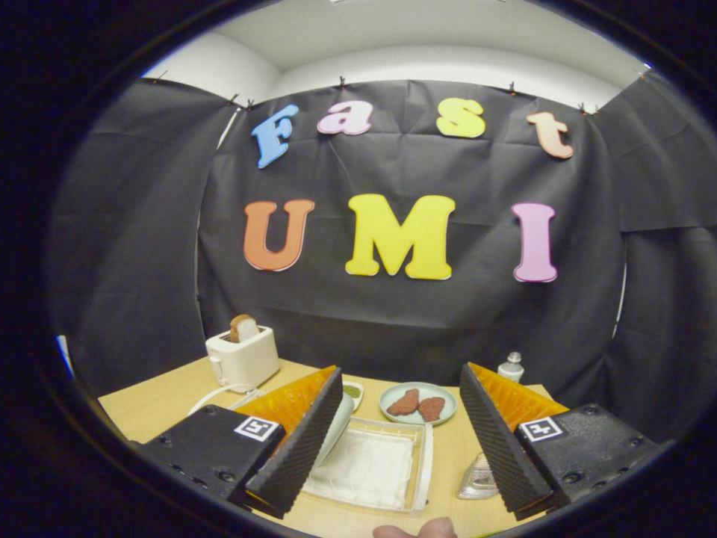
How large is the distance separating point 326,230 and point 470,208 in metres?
0.488

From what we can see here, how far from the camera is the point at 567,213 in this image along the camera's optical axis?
579 millimetres

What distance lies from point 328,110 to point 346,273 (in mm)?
772

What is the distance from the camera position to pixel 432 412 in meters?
0.457

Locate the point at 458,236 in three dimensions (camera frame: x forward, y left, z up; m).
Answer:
(0.713, -0.315, 0.121)

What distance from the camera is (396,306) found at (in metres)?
0.766

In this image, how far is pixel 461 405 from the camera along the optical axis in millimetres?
490

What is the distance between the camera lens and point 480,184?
0.687 m

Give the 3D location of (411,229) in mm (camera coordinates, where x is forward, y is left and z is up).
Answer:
(748, -165, 145)

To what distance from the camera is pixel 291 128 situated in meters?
0.822

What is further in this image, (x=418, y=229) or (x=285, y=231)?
(x=285, y=231)

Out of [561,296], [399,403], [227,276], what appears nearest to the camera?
[399,403]

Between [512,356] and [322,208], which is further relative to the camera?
[322,208]

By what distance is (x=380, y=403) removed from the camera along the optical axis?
50.4 cm

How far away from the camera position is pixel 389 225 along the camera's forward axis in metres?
0.763

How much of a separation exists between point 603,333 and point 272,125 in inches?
67.60

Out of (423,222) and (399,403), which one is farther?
(423,222)

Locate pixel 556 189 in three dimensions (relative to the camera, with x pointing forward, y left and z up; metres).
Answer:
(0.589, -0.680, 0.341)

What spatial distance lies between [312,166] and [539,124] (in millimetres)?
943

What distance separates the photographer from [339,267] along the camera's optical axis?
0.810 meters

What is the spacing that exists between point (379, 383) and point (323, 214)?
0.652m

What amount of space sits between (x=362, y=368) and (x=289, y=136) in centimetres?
108.4

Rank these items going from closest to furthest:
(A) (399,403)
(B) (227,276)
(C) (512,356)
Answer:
(C) (512,356), (A) (399,403), (B) (227,276)
